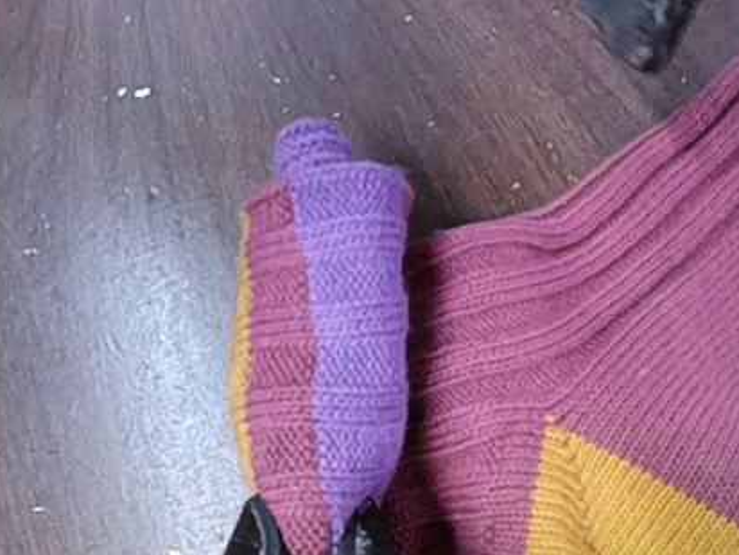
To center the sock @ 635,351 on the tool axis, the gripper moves 57 millimetres right and 24 millimetres up.
